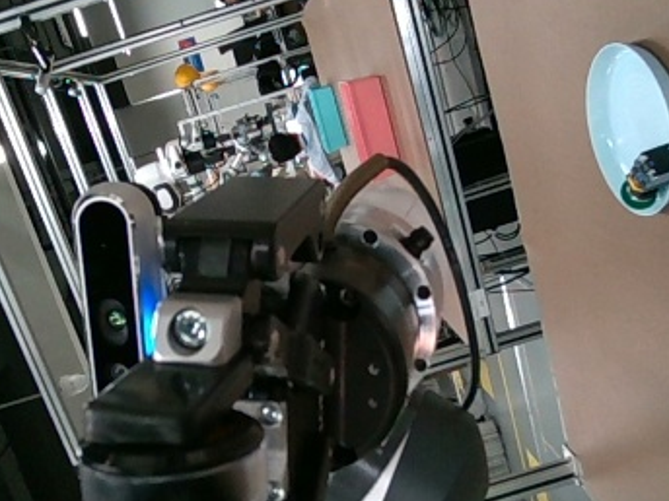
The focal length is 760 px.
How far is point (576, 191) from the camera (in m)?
1.03
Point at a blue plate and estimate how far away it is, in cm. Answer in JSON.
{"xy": [636, 113], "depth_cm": 77.8}
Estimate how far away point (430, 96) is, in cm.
184.1
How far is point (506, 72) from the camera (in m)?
1.18
